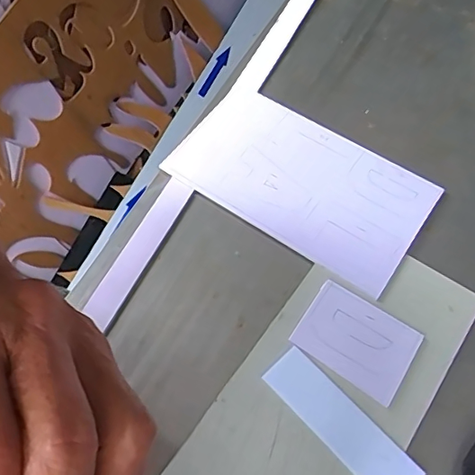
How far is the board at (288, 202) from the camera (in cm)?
50.2
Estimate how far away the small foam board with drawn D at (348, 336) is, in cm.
42.4
